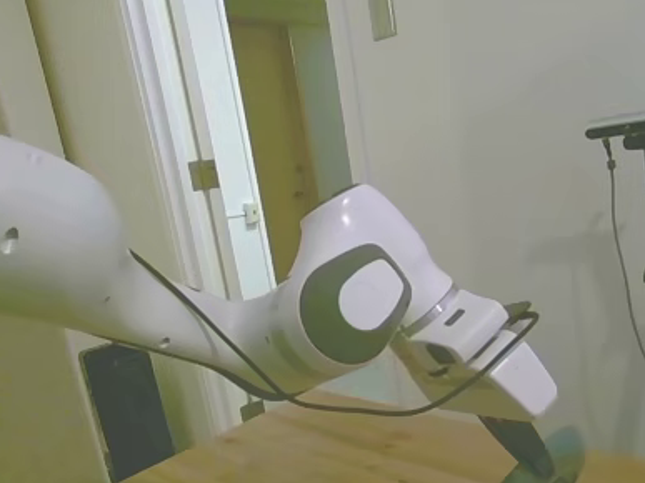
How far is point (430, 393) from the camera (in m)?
0.712
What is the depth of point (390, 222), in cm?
57.7
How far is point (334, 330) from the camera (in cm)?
50.3
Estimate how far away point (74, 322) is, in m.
0.449
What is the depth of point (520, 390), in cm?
55.1
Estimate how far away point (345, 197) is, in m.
0.564
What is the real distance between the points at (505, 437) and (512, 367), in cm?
13.9
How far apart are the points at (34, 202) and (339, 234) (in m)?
0.232
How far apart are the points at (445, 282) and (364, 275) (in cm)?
10.3
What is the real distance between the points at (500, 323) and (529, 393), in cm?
6.4
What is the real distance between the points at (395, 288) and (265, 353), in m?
0.123
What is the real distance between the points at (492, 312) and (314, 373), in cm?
16.0
